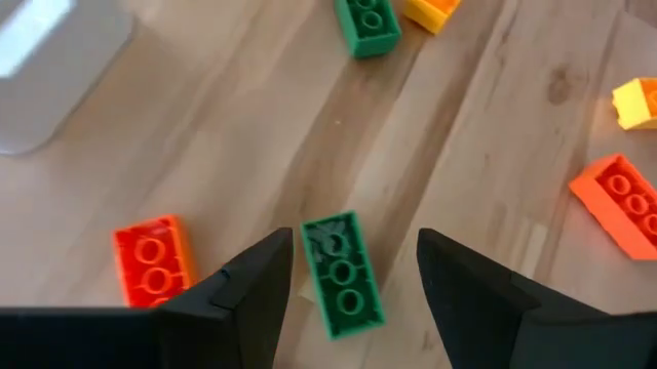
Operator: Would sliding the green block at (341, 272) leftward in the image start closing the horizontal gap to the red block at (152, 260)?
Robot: yes
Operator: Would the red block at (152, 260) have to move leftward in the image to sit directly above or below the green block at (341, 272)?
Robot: no
